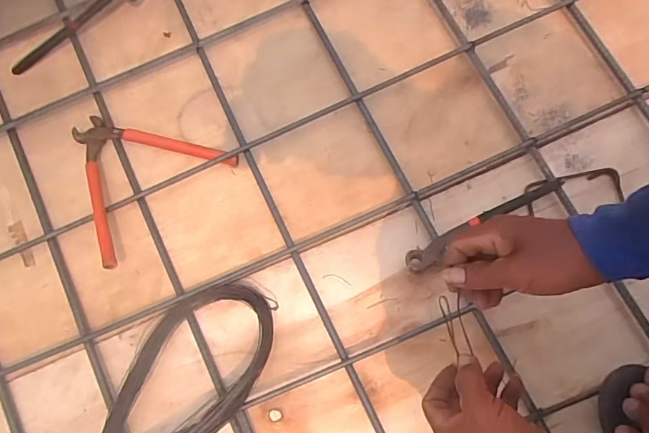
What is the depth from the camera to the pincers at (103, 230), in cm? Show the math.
Opposite edges: (85, 164), (239, 164)
Actual span across the view ≈ 20.0 cm
Apparent span = 239 - 85 = 154 px
Focal length ≈ 480 px
Distance from the camera = focal length * actual span / apparent span = 480 * 20.0 / 154 = 62.3 cm
